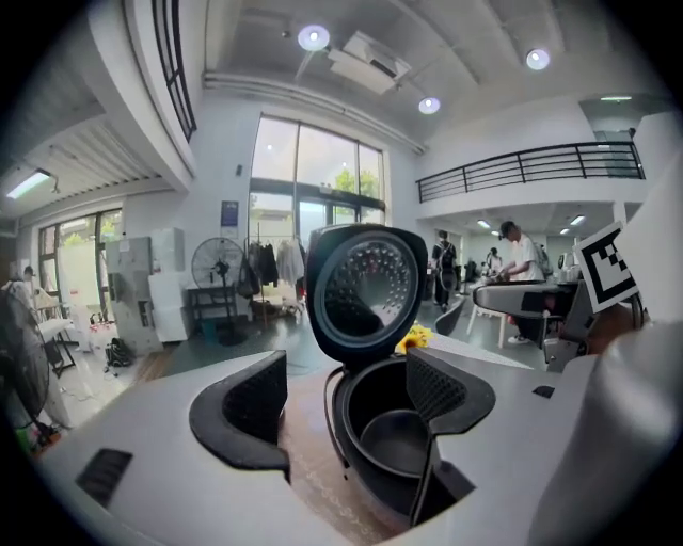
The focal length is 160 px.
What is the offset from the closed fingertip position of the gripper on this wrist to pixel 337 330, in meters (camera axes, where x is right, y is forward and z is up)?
(-0.025, 0.173, -0.052)

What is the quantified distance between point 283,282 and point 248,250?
835mm

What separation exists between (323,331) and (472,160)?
17.048 ft

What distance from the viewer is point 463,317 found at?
2.755 metres

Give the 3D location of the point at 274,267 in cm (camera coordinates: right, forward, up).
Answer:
(-119.1, 252.5, 8.1)

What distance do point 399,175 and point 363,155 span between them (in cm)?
121.2

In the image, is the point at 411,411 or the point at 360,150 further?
the point at 360,150

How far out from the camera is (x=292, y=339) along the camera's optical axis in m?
2.064

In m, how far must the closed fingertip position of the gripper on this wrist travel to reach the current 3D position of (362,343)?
0.217

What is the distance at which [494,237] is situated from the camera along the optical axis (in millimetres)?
4650

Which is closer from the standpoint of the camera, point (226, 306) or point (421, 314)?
point (226, 306)

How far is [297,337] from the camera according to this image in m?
2.129

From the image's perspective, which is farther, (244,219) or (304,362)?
(244,219)

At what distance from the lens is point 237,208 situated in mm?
2352

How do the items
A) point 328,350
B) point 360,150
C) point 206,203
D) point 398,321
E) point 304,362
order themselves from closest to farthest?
point 328,350 < point 398,321 < point 304,362 < point 206,203 < point 360,150

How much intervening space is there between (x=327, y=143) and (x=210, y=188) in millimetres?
2807

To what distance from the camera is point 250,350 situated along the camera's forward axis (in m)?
1.691

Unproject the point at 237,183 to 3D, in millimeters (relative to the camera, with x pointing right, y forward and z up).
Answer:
(-1911, 2294, 1539)

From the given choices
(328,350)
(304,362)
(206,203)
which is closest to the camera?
(328,350)

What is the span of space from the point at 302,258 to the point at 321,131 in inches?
128.00

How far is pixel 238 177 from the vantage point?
7.488ft

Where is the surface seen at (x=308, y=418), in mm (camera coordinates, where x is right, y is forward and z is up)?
(-98, 324, -375)

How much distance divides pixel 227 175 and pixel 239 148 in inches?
23.00

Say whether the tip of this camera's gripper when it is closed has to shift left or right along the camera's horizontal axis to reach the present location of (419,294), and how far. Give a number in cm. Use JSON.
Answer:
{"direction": "right", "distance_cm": 15.6}

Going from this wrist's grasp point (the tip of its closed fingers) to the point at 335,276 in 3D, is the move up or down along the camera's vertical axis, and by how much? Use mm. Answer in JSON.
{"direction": "up", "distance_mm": 46}

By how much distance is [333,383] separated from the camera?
1.505 ft

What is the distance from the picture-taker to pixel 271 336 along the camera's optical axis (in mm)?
2080
